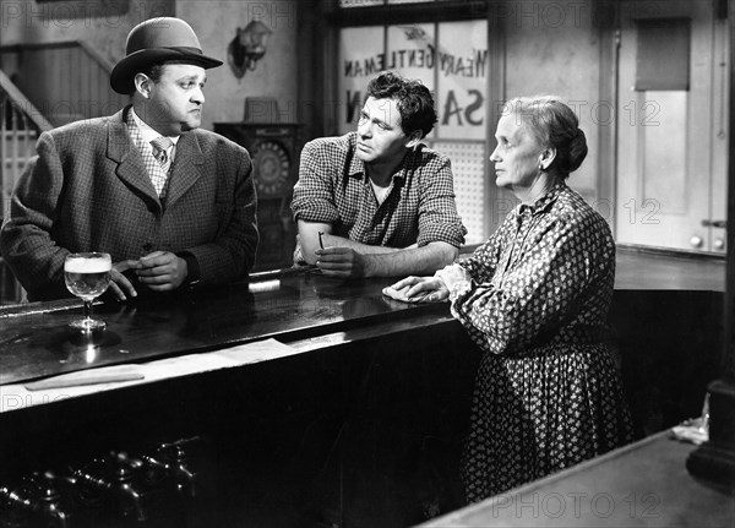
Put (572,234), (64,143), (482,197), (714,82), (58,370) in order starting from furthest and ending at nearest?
(482,197) → (714,82) → (64,143) → (572,234) → (58,370)

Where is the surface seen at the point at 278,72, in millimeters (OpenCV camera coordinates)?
(-672, -1445, 7961)

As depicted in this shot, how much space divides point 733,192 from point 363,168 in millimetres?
2272

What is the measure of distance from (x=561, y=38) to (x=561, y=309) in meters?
4.12

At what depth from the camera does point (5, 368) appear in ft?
7.68

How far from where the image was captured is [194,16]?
7348mm

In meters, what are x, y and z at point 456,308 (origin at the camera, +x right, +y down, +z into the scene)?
(0.25, 0.13, 3.00)

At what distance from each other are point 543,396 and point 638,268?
52.1 inches

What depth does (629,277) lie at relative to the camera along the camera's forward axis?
12.7ft

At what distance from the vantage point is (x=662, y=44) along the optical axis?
6.07m

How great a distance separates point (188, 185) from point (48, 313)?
0.80 metres

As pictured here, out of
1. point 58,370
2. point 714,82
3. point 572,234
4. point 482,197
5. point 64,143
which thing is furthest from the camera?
point 482,197

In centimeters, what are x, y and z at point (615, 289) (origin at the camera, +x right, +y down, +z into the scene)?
(84, 9, 357)

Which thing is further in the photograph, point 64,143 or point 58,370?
point 64,143

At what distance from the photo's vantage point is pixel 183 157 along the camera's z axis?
3.59 m

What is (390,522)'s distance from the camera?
3.38m

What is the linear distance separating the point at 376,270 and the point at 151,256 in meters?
0.81

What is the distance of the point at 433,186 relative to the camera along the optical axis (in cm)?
397

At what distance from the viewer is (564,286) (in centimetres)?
280

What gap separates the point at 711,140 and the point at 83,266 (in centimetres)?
418

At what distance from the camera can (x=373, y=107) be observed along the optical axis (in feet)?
12.3

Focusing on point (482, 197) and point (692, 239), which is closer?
point (692, 239)

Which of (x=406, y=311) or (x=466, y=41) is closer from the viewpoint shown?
(x=406, y=311)
